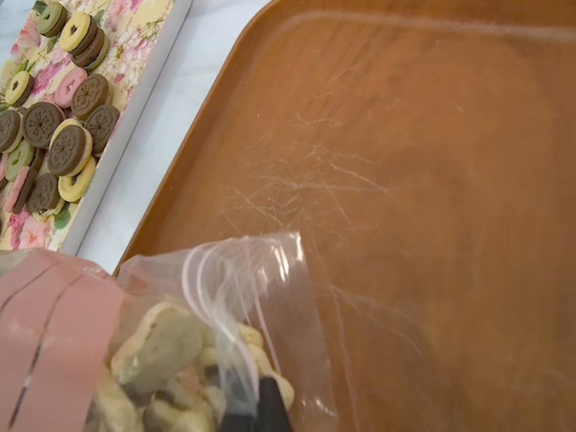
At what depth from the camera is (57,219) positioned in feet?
0.745

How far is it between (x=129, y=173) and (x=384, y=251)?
0.154m

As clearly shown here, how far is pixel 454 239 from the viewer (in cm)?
12.5

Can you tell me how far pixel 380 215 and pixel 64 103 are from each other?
0.231m

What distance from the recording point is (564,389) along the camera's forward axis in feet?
0.344

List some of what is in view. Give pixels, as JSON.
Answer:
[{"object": "zip ridges", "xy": [192, 283]}]

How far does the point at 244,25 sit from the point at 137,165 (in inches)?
3.74

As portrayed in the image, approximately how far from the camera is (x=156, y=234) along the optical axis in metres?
0.184

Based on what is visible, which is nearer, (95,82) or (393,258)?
(393,258)

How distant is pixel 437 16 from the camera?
0.485ft

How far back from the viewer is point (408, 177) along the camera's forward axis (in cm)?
13.7

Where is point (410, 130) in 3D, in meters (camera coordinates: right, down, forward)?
(0.044, -0.030, 0.141)

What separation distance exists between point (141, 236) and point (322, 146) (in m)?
0.096

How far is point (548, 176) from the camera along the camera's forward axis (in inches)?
4.67

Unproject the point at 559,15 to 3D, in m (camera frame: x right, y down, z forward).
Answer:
(0.087, -0.061, 0.127)

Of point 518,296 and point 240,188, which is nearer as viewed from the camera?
point 518,296

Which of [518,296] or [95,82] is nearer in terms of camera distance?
[518,296]

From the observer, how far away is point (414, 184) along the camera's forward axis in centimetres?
13.5
